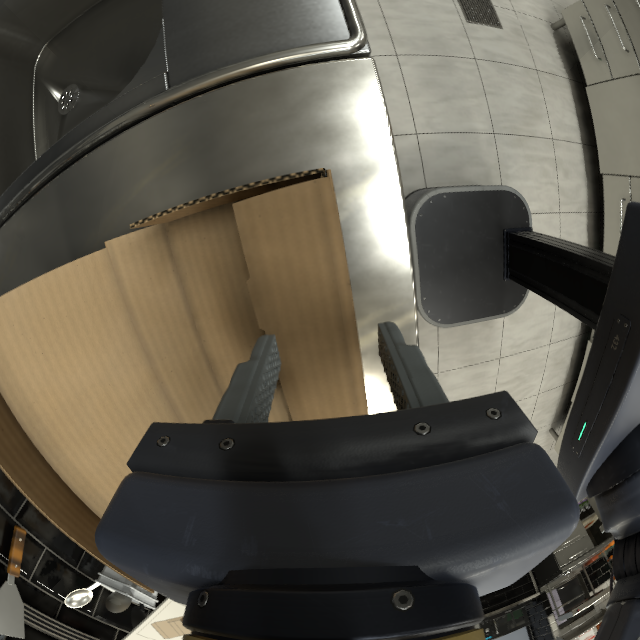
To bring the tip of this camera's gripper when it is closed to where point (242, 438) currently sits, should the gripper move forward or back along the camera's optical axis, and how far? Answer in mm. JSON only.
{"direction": "back", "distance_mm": 93}

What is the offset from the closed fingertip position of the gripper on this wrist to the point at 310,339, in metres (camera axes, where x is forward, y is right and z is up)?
(0.017, -0.010, 0.002)

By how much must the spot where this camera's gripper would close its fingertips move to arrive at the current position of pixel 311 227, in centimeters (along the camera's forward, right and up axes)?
(-1.1, -0.9, 6.4)

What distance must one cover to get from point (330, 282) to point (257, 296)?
0.044 m

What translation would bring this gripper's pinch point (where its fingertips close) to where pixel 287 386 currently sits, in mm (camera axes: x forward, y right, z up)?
(33, -27, -32)

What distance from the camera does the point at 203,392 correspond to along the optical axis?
0.806 ft

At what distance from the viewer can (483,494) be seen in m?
0.044

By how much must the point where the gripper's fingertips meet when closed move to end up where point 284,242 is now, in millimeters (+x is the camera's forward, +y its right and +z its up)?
(-7, -24, 57)

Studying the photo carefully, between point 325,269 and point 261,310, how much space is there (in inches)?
1.83

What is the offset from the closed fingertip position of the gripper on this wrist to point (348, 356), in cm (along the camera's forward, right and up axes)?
(2.0, 1.4, -1.0)

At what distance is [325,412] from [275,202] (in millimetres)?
145

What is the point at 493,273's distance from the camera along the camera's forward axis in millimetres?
862

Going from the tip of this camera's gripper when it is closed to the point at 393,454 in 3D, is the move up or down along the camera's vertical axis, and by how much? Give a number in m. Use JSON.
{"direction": "down", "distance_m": 0.017}

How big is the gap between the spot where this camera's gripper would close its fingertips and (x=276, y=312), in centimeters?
3.7

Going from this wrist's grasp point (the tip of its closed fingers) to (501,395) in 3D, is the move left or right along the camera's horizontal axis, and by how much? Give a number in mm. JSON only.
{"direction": "right", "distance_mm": 48}

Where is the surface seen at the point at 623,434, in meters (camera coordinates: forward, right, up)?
(0.214, 0.411, -0.155)

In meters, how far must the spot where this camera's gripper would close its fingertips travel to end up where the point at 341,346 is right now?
0.020

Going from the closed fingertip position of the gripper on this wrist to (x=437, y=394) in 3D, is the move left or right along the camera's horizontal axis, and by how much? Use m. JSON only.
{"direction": "right", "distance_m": 0.037}

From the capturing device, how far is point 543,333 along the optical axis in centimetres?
122.6

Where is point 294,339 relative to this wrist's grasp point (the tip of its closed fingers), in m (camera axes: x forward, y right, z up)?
(0.017, -0.020, 0.001)
